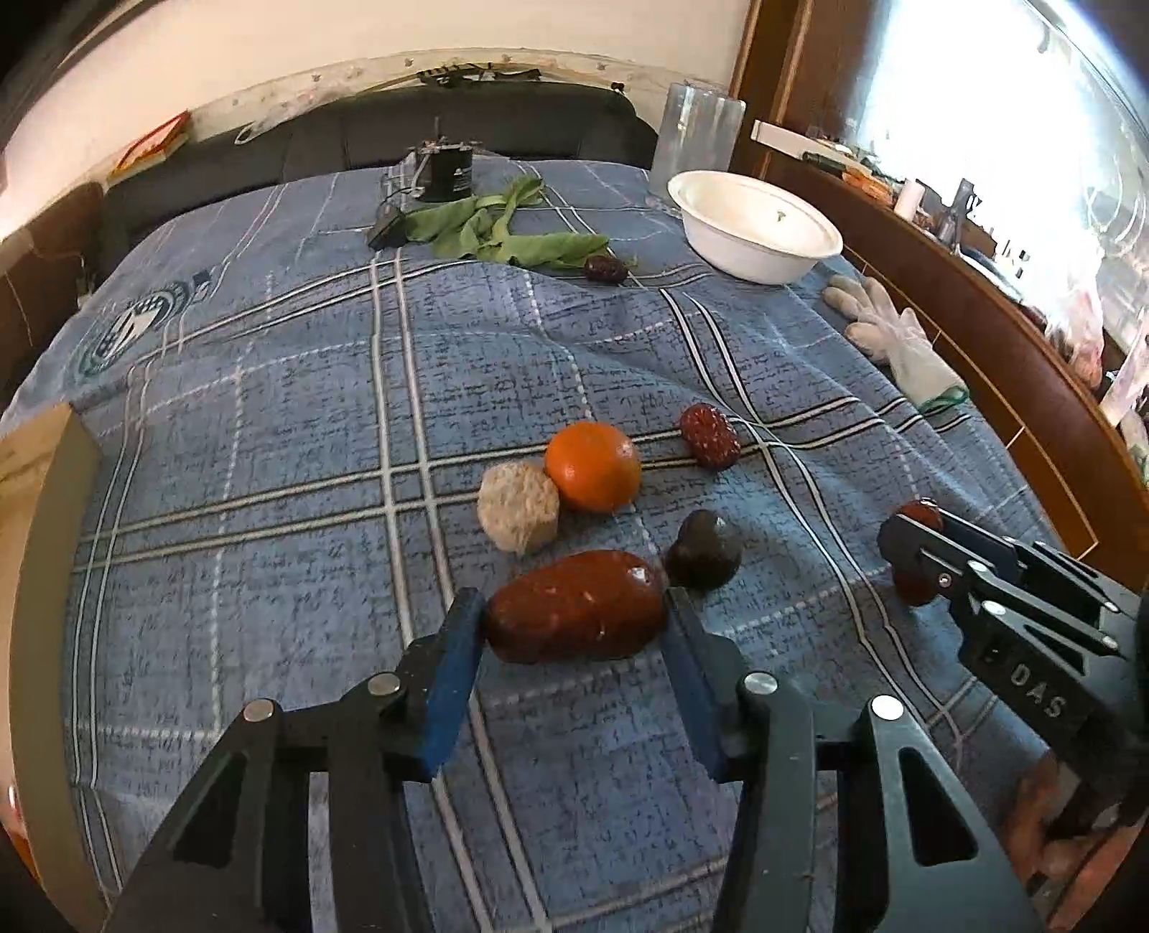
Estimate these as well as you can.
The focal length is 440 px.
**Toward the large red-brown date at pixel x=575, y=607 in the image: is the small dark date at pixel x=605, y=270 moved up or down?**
down

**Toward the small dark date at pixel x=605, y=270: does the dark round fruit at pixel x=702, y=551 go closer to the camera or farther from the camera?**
farther

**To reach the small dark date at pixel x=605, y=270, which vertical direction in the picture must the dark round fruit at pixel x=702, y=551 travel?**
up

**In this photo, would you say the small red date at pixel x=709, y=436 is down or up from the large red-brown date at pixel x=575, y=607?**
up

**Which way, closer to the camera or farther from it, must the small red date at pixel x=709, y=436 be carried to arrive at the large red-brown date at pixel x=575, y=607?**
closer

